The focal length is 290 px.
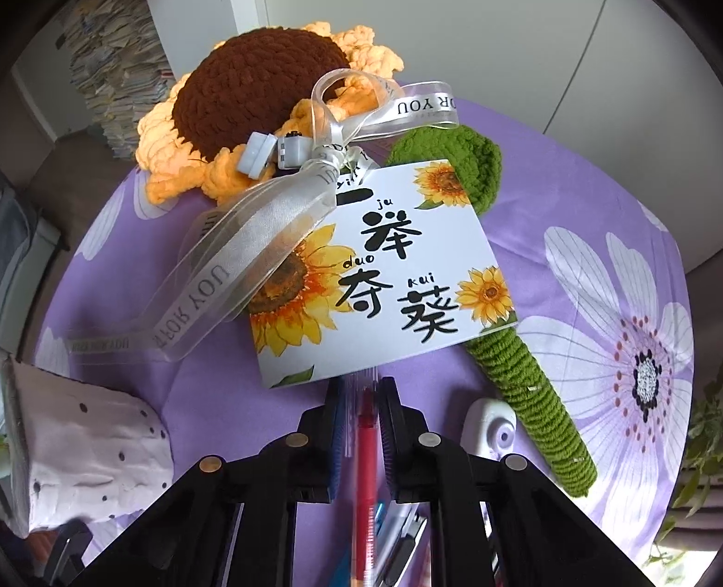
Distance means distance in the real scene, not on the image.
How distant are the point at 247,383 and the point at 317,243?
0.073 metres

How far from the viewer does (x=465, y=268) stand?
11.4 cm

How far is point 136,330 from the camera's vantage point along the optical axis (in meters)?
0.132

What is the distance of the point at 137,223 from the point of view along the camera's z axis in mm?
164

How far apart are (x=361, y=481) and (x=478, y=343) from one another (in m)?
0.076

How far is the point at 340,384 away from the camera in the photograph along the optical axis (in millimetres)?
107

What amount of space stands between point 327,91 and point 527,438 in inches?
8.82

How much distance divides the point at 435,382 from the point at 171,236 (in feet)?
0.601

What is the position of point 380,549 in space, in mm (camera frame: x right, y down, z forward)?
(9, 113, 89)

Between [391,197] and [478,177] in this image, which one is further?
[478,177]

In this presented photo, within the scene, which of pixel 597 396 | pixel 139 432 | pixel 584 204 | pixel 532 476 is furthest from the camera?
pixel 584 204

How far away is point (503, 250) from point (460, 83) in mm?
382

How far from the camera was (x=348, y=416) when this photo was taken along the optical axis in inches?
4.38

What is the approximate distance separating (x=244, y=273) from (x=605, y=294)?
0.712 feet

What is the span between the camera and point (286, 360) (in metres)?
0.105

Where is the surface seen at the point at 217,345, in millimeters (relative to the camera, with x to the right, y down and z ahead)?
(-73, 26, 130)

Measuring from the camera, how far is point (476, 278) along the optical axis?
4.42 inches

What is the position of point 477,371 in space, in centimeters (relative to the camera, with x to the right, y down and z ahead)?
(5.7, 3.8, 12.8)

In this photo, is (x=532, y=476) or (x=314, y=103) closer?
(x=532, y=476)

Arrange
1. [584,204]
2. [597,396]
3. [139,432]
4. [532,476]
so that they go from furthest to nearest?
1. [584,204]
2. [597,396]
3. [139,432]
4. [532,476]

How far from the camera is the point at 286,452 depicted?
0.224 feet

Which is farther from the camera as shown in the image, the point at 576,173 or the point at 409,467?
the point at 576,173

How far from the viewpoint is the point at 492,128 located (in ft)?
0.658
